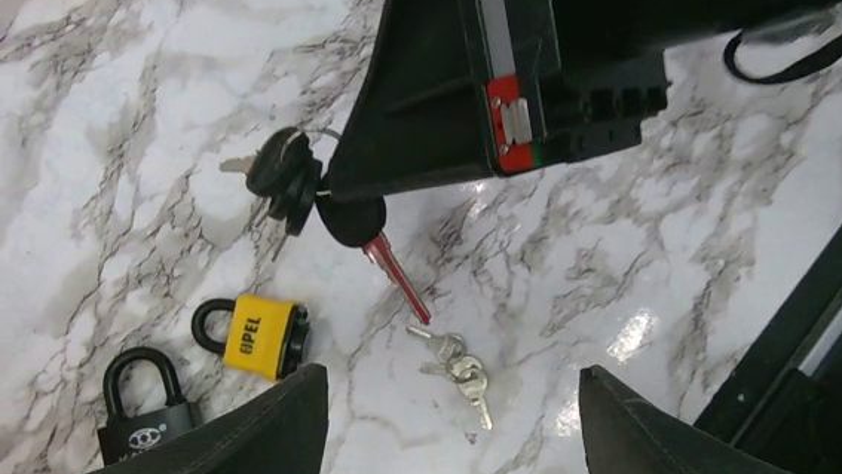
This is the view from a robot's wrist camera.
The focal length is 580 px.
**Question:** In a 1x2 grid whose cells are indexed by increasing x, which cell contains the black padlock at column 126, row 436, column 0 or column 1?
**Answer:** Column 0.

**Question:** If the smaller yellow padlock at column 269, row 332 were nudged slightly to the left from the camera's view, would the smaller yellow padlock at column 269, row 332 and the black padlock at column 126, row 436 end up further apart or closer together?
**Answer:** Closer together.

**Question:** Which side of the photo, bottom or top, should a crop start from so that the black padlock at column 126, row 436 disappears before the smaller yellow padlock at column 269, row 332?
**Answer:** Bottom.

